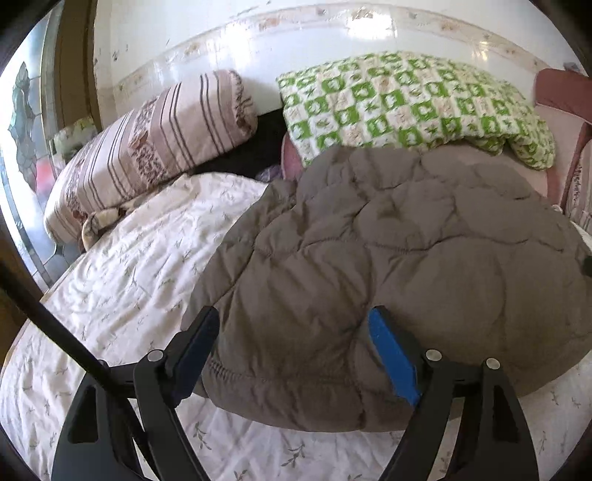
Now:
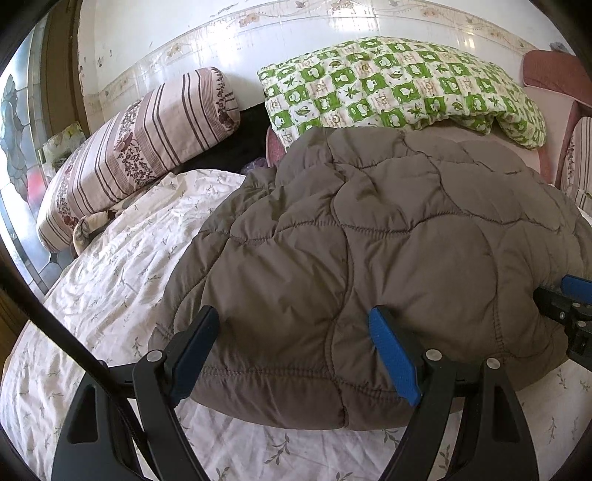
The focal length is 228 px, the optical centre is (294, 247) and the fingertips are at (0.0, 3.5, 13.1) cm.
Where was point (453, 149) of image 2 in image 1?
[467, 173]
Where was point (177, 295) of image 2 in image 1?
[204, 304]
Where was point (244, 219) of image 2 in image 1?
[270, 232]
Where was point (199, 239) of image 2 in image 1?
[223, 250]
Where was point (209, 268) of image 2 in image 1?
[236, 279]
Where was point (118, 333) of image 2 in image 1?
[131, 336]
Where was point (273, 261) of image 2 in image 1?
[300, 274]
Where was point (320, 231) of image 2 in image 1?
[344, 247]
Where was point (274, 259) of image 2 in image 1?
[301, 273]
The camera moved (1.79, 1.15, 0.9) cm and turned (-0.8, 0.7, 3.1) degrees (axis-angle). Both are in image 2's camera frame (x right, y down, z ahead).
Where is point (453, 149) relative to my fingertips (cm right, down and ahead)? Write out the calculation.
Match in image 1: (467, 173)
Lens distortion: too large to triangulate
Depth ≈ 20.1 cm
Right of the camera ≈ 18.6 cm
Down from the camera ≈ -11.5 cm
Offset = (right, down, depth) − fingertips = (18.6, -11.5, 20.1) − (0.0, 3.5, 13.1) = (18.6, -15.0, 7.0) cm
Would closing now pinch that exact spot? no
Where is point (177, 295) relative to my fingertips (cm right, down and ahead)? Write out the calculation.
Match in image 1: (204, 304)
Lens distortion: too large to triangulate
Depth ≈ 14.0 cm
Right of the camera ≈ -8.1 cm
Down from the camera ≈ 3.3 cm
Offset = (right, down, depth) − fingertips = (-8.1, 3.3, 14.0) − (0.0, 3.5, 13.1) = (-8.1, -0.2, 0.9) cm
Would closing now pinch that exact spot? no
